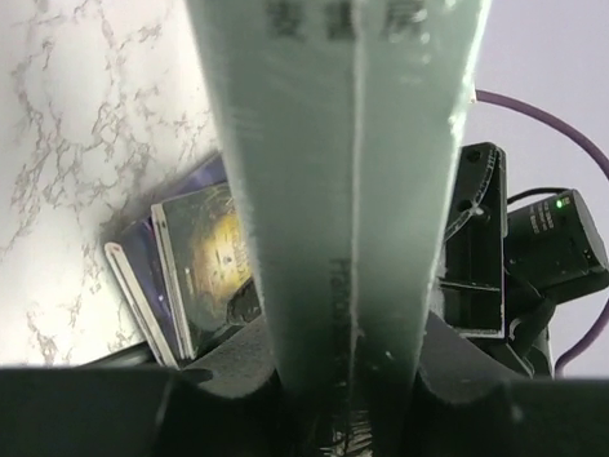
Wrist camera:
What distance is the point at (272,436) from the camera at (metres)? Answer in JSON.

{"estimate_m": 0.082}

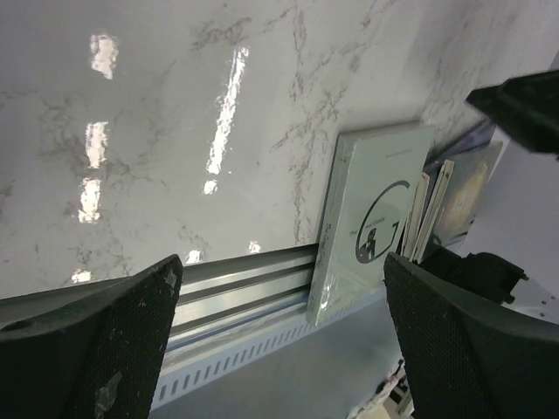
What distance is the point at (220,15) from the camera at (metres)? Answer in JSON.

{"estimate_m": 0.178}

